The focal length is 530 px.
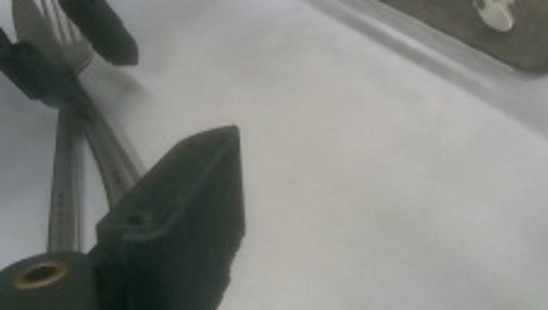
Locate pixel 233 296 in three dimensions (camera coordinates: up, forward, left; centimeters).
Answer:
(-5.3, 20.7, 1.4)

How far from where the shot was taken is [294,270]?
0.678ft

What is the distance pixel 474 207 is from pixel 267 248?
8.3 cm

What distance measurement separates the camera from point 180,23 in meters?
0.327

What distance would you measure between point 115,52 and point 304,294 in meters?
0.161

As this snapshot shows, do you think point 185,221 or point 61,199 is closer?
point 185,221

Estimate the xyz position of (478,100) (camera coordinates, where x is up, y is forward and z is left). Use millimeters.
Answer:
(25, 230, -94)

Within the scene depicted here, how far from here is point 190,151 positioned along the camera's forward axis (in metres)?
0.089

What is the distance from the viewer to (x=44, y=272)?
7.0 cm

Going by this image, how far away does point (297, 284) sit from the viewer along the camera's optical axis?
0.203 meters

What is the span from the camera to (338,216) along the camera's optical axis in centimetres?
21.5

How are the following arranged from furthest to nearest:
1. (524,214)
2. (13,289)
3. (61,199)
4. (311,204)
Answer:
(61,199)
(311,204)
(524,214)
(13,289)

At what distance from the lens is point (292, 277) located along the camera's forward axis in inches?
8.07

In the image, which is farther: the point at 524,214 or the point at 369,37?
the point at 369,37

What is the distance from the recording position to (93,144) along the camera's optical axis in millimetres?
277

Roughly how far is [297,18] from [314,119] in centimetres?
8.1

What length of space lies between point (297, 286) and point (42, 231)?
0.403 ft

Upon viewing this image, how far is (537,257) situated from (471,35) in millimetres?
115

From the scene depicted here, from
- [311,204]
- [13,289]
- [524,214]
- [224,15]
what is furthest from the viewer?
[224,15]

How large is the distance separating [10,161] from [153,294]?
24.8 centimetres

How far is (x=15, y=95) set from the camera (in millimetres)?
323

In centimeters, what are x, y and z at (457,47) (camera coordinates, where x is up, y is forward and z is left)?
(5.5, 25.5, -9.3)
